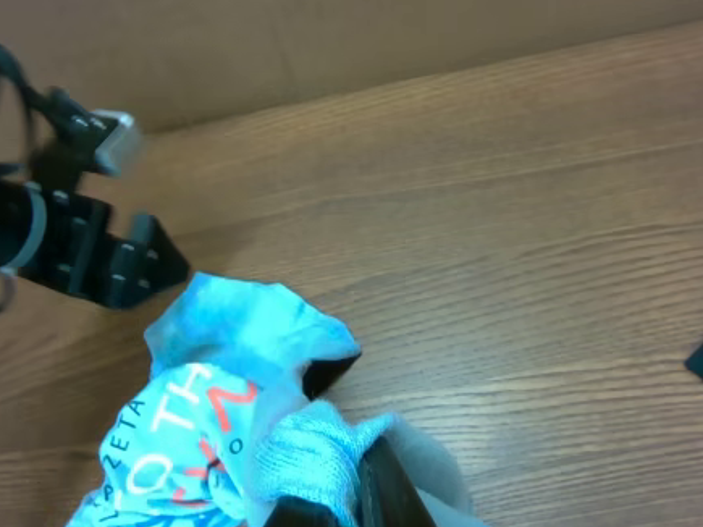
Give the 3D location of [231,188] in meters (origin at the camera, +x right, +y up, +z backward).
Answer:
(-0.137, 0.086, -0.601)

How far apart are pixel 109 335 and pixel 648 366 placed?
0.508 meters

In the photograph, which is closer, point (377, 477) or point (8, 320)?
point (377, 477)

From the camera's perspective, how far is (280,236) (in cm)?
55.9

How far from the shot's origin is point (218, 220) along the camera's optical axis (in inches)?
22.86

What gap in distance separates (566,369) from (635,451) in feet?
0.263

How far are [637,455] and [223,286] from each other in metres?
0.386

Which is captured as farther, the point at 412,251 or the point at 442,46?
the point at 442,46

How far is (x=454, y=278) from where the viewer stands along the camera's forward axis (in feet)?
1.653

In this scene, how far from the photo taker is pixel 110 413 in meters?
0.493

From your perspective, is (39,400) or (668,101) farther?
(668,101)

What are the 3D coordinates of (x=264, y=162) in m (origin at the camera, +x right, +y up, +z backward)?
(-0.102, 0.117, -0.611)

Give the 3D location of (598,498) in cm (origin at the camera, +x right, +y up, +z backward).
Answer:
(19.0, -18.1, -39.9)

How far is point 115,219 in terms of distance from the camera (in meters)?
0.605

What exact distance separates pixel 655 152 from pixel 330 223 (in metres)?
0.342

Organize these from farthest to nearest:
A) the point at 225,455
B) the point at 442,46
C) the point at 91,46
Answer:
the point at 442,46, the point at 91,46, the point at 225,455

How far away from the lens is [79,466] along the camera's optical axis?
47.3 cm

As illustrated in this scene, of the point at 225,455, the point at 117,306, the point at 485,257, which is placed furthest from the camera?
the point at 485,257

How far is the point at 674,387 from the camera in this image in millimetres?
428

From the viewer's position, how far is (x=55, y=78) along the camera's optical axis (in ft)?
1.892

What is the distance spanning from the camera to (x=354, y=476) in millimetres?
78

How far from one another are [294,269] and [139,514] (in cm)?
25.6

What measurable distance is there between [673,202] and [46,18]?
642 millimetres
